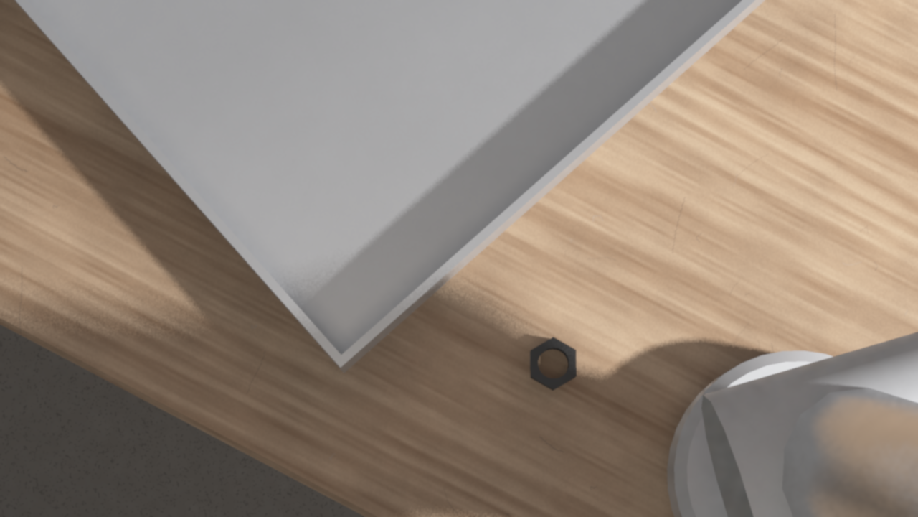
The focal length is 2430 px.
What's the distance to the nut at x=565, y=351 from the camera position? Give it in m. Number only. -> 0.856
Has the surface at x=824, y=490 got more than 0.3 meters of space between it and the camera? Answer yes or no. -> Yes.
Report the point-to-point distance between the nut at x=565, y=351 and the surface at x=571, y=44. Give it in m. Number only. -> 0.111
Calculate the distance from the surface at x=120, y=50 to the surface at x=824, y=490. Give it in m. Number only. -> 0.349
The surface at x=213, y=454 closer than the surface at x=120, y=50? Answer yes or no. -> No.
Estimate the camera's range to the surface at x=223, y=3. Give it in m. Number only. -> 0.876
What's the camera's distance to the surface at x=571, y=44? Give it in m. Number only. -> 0.875
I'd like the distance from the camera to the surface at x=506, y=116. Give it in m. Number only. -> 0.871
